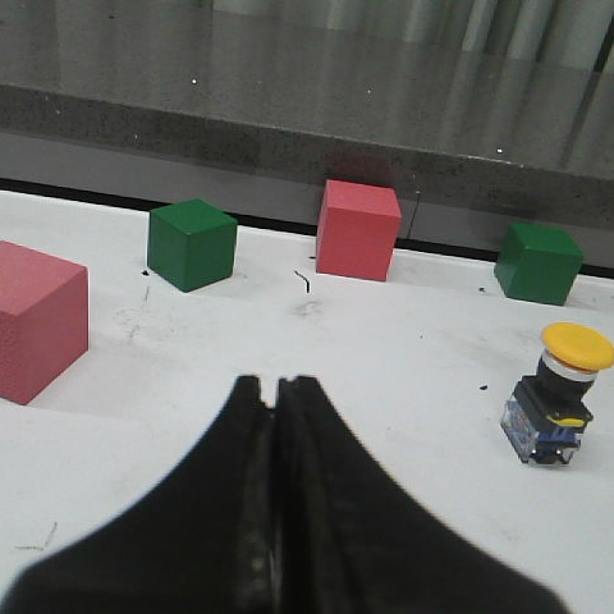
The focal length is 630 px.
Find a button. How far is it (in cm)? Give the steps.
Pixel: (558, 390)
Edges: (524, 462), (589, 327)
Size in pixels = √((589 − 524)² + (462 − 327)²) = 150 px
Real size ≈ 8.3 cm
Depth = focal length × real size ÷ size in pixels = 630 × 8.3 ÷ 150 = 34.9 cm
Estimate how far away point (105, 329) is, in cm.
40.9
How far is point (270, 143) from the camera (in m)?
0.54
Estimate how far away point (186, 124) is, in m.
0.53
